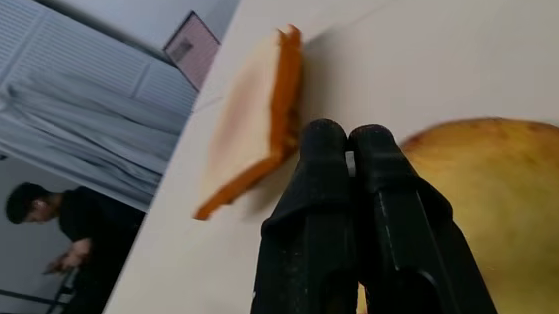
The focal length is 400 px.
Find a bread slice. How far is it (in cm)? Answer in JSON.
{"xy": [255, 137], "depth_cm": 24.4}
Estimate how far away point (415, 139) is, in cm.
15.6
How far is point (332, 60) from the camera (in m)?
0.304
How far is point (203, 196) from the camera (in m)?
0.287
